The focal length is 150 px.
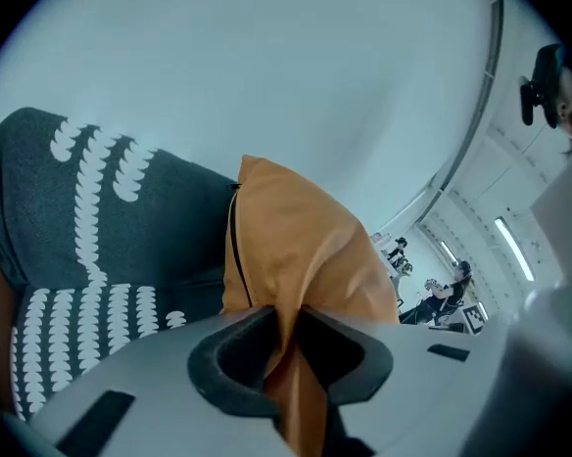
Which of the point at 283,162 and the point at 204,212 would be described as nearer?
the point at 204,212

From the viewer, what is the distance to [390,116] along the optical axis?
384 millimetres

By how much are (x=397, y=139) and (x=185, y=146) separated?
745 millimetres

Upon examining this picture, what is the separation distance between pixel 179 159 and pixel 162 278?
0.847 ft

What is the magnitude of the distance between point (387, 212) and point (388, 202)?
26.6cm

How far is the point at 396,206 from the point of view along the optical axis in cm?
123.7

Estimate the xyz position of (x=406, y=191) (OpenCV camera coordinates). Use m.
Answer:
(1.051, -0.331, 1.068)

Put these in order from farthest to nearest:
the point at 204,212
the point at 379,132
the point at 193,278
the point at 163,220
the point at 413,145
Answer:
the point at 413,145, the point at 379,132, the point at 193,278, the point at 204,212, the point at 163,220

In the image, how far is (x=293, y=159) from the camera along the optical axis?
36.7cm

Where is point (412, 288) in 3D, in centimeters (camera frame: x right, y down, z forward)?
(403.2, 187.5, 366.2)

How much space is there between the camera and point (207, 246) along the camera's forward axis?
0.311 m

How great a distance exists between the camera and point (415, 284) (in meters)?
3.664

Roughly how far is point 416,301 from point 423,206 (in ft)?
9.789

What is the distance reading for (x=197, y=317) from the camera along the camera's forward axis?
11.96 inches

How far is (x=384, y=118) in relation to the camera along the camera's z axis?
15.03 inches

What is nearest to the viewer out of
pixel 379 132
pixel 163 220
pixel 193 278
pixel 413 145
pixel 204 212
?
pixel 163 220

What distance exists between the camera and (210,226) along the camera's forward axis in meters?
0.294

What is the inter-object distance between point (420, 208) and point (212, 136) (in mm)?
4542

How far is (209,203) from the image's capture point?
27.6 centimetres

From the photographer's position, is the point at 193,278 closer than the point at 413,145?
Yes

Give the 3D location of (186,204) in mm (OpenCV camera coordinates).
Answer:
(-184, -46, 243)

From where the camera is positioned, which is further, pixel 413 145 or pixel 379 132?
pixel 413 145

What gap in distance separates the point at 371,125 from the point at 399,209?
139.6 cm
